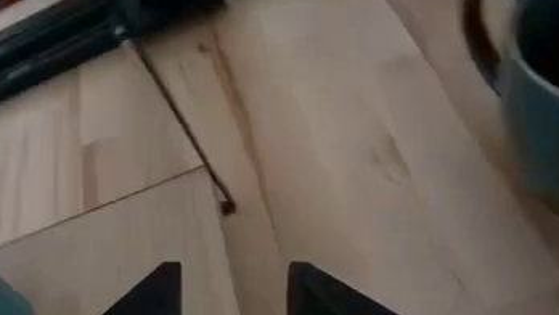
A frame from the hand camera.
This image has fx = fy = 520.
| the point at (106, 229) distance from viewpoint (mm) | 314 |
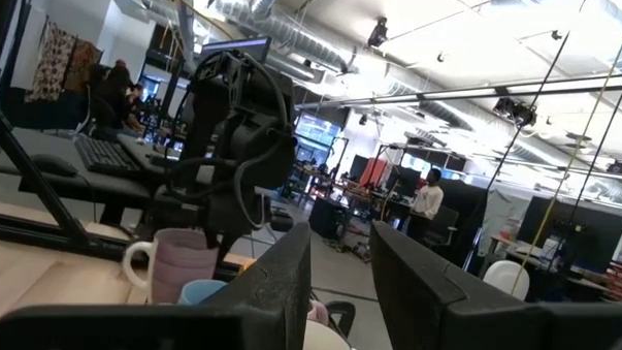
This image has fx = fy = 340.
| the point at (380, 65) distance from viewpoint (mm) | 4960 |
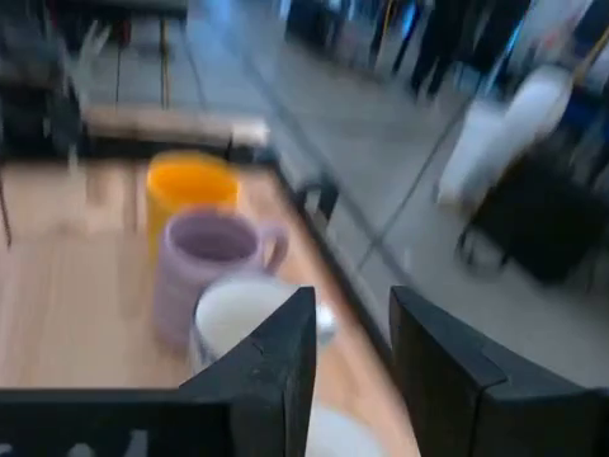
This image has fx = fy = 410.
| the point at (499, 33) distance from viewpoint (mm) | 3705 |
